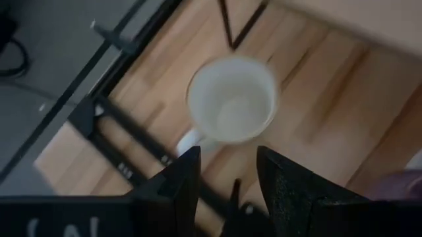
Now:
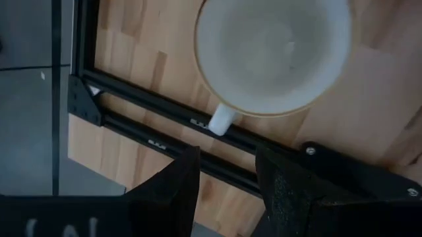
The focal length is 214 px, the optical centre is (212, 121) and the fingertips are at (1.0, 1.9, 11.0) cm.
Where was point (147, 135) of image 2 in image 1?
[120, 160]
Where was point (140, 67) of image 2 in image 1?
[142, 108]
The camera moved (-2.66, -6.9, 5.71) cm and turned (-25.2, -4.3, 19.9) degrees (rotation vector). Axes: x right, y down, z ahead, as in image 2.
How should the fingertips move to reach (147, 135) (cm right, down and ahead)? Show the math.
Same point in image 1: (120, 160)
Lens distortion: small
Corrected for the turn = (120, 160) rotated by (25.2, 4.3, -19.9) degrees = (141, 92)
Parallax in y = 92 − 135 = -43 px
Pixels from centre = 92 − 121 = -29 px
Depth = (focal length × move down − pixels from centre × move ahead) ÷ parallax = (214 × (-6.9) − (-29) × 5.71) ÷ (-43) = (-1476.6 − (-165.59)) ÷ (-43) = -1311.01 ÷ (-43) = 30.5 cm
Right of the camera = (x − centre x) × depth ÷ focal length = (147 − 212) × 30.5 ÷ 214 = -9.3 cm
Down from the camera = (y − centre y) × depth ÷ focal length = (135 − 121) × 30.5 ÷ 214 = 2.0 cm
Offset = (right, down, depth) − fingertips = (-9.3, 2.0, 30.5) − (1.0, 1.9, 11.0) = (-10.3, 0.1, 19.5) cm
Between the fingers? no
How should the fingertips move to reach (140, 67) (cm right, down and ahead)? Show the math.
Same point in image 1: (142, 108)
Lens distortion: small
Corrected for the turn = (142, 108) rotated by (25.2, 4.3, -19.9) degrees = (135, 34)
Parallax in y = 34 − 67 = -33 px
Pixels from centre = 34 − 121 = -87 px
Depth = (focal length × move down − pixels from centre × move ahead) ÷ parallax = (214 × (-6.9) − (-87) × 5.71) ÷ (-33) = (-1476.6 − (-496.77)) ÷ (-33) = -979.83 ÷ (-33) = 29.7 cm
Right of the camera = (x − centre x) × depth ÷ focal length = (140 − 212) × 29.7 ÷ 214 = -10.0 cm
Down from the camera = (y − centre y) × depth ÷ focal length = (67 − 121) × 29.7 ÷ 214 = -7.5 cm
Offset = (right, down, depth) − fingertips = (-10.0, -7.5, 29.7) − (1.0, 1.9, 11.0) = (-11.0, -9.4, 18.7) cm
Between the fingers? no
